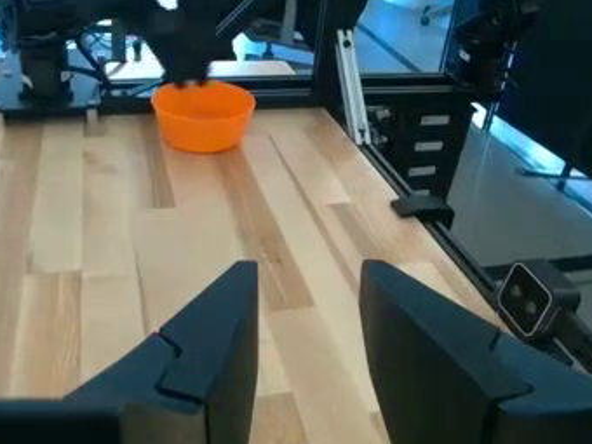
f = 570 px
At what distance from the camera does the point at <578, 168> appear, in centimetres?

254.5 cm

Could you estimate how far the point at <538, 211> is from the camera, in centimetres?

233.0 cm

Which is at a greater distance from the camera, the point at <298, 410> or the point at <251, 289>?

The point at <298, 410>

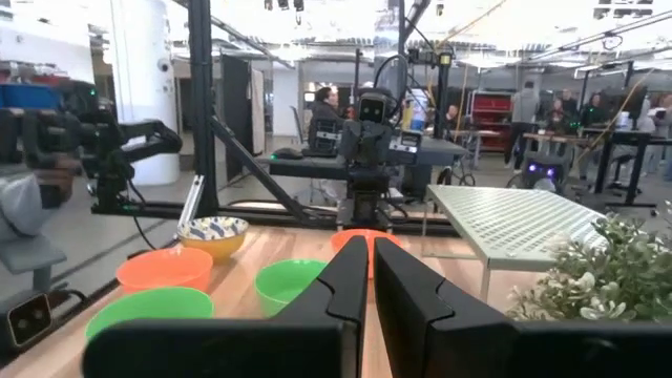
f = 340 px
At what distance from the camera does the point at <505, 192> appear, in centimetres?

58.9 cm

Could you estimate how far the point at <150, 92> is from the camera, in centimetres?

341.2 cm

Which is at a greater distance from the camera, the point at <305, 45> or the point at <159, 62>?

The point at <305, 45>

